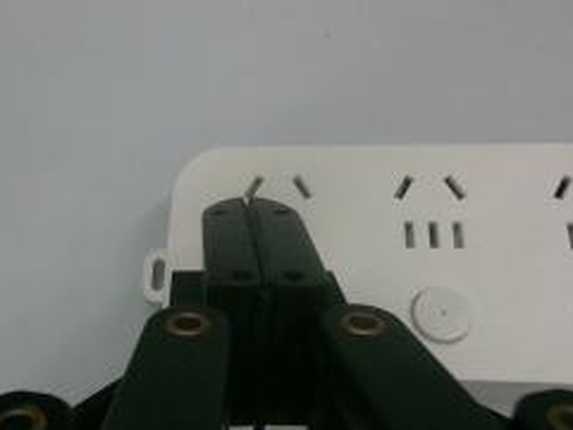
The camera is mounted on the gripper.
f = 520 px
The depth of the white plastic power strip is 5.3 inches.
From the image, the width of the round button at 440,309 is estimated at 0.6 inches.
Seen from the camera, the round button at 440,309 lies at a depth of 5.2 inches.
